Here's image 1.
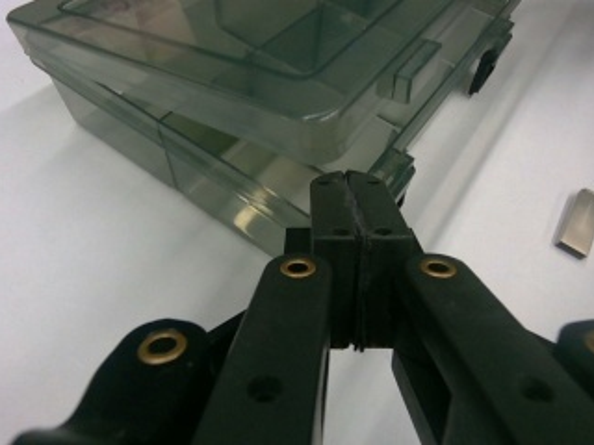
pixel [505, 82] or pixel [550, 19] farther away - pixel [550, 19]
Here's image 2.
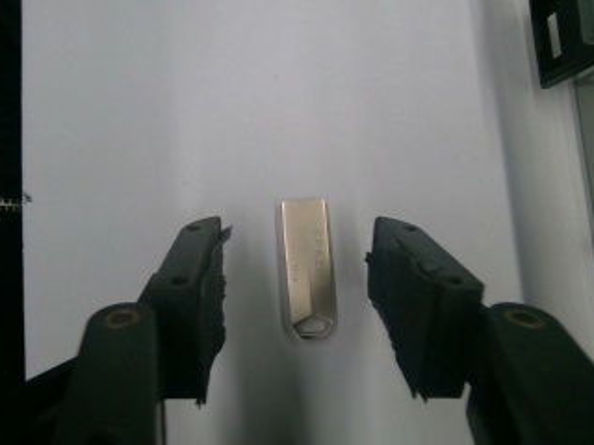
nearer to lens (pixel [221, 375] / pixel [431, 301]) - pixel [431, 301]
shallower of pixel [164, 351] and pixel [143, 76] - pixel [164, 351]
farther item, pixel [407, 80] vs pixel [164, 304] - pixel [407, 80]
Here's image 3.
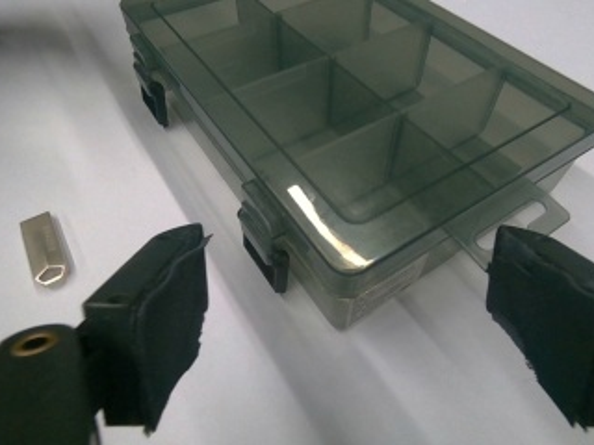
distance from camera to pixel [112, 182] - 19.6 cm
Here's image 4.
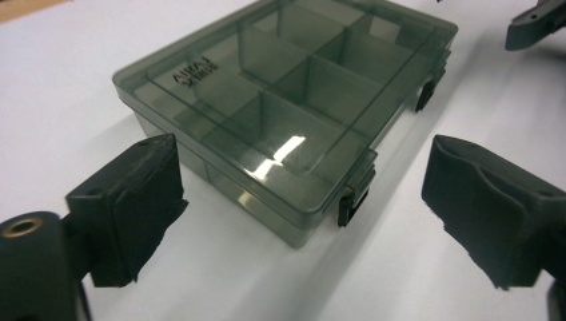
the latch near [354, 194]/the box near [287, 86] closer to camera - the latch
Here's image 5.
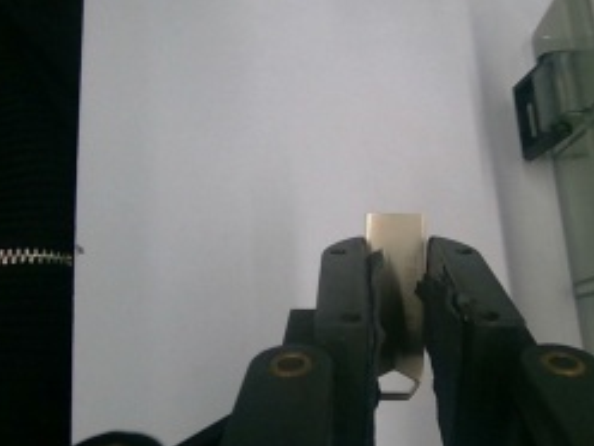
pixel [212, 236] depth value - 17.6 cm
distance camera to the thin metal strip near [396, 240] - 11.3 cm
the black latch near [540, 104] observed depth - 15.7 cm
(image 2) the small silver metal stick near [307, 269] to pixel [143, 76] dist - 7.4 cm
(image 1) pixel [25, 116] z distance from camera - 18.2 cm
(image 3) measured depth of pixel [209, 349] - 14.5 cm
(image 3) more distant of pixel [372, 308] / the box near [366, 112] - the box near [366, 112]
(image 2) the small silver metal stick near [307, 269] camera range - 11.1 cm
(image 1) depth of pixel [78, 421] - 5.0 cm
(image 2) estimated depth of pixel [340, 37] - 12.0 cm
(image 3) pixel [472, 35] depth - 18.8 cm
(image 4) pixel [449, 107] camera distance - 22.6 cm
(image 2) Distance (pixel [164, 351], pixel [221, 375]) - 4.9 cm
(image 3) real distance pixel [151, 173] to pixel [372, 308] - 12.4 cm
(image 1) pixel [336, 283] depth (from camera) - 8.3 cm
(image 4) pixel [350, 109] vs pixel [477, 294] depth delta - 5.0 cm
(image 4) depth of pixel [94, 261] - 6.6 cm
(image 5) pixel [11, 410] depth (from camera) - 17.4 cm
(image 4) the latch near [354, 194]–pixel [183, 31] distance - 23.6 cm
